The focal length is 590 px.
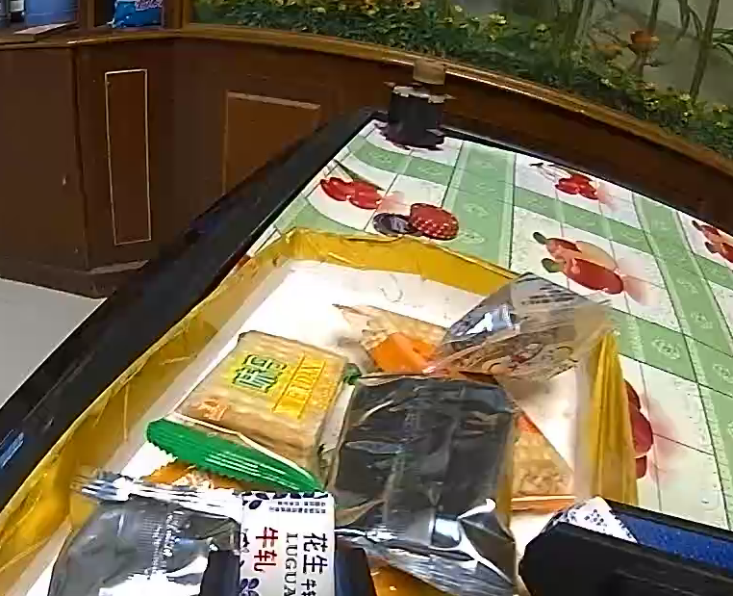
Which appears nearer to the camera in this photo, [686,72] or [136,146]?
[686,72]

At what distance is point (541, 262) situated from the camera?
0.444m

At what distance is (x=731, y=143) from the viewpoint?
120.8cm

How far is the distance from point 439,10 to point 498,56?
168mm

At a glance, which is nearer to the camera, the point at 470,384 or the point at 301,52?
the point at 470,384

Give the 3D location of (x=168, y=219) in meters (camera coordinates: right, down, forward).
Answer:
(-0.531, -0.229, 1.559)

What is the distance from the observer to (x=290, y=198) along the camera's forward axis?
43.4 cm

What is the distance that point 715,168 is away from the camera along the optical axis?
3.913 ft

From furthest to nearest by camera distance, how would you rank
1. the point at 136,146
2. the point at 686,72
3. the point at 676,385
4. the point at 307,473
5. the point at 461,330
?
the point at 136,146 > the point at 686,72 > the point at 676,385 > the point at 461,330 > the point at 307,473

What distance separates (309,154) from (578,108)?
0.897 meters

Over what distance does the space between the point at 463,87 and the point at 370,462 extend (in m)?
1.199

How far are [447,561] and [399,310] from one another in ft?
0.649

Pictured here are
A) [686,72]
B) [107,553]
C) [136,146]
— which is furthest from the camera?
[136,146]

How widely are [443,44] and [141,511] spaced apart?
1.299m

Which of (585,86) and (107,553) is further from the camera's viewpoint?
(585,86)

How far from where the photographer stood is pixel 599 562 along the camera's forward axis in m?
0.099

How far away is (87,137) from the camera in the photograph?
130.8 cm

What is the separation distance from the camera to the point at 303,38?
1.245 meters

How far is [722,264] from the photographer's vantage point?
558 mm

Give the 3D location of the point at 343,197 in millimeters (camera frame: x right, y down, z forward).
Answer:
(-16, -79, 461)

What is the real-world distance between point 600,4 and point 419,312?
1.203 m

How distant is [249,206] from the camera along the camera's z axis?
0.417 metres

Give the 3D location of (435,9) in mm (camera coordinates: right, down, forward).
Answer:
(174, -667, 1247)
